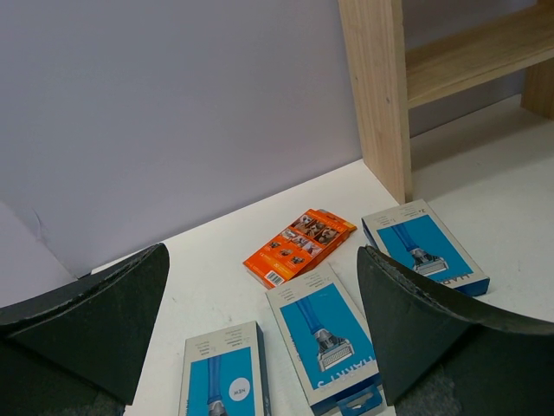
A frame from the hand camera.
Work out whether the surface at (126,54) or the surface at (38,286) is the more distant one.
The surface at (38,286)
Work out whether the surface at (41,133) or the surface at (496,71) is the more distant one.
The surface at (41,133)
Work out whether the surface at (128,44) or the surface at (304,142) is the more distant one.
The surface at (304,142)
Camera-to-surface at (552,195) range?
0.559m
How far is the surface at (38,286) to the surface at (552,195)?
0.934m
